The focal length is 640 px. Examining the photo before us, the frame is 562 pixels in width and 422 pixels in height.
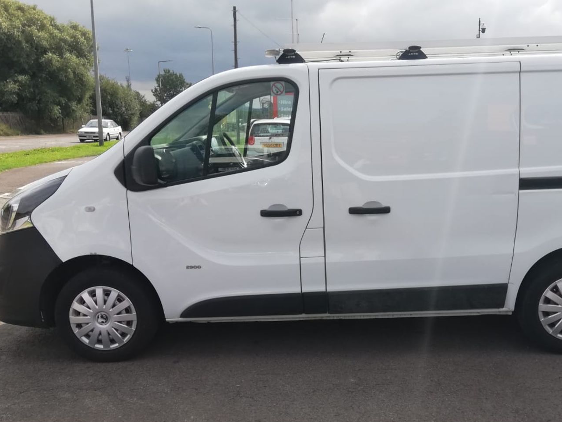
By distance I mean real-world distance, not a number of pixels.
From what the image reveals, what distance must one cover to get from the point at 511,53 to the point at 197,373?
3.33 m

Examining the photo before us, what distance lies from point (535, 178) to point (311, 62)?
1792 mm

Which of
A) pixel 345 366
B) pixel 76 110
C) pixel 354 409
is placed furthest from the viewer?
pixel 76 110

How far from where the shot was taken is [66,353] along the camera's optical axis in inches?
201

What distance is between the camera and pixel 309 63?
15.1 feet

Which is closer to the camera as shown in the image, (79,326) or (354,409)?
(354,409)

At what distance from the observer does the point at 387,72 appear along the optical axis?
445 centimetres

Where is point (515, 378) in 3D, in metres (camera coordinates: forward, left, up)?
(4.23, -1.61, -1.14)

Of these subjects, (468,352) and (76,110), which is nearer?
(468,352)

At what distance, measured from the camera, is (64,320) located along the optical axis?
15.7 ft

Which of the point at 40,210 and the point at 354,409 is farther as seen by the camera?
the point at 40,210

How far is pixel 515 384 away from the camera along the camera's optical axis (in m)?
4.13

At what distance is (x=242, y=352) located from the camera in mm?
4974

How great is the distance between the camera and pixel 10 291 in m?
4.84

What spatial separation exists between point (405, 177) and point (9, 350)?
3.39 meters

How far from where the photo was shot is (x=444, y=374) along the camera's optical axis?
436 centimetres

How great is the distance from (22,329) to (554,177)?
15.0 feet

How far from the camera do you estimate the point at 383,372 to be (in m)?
4.44

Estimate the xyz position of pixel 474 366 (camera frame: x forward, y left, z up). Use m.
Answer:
(4.48, -1.39, -1.11)

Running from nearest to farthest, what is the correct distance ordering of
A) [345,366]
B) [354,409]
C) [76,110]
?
1. [354,409]
2. [345,366]
3. [76,110]

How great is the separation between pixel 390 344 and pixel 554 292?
4.27ft

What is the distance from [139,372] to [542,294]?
297 cm

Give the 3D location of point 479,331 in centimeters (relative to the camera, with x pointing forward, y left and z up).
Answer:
(520, -165, -101)
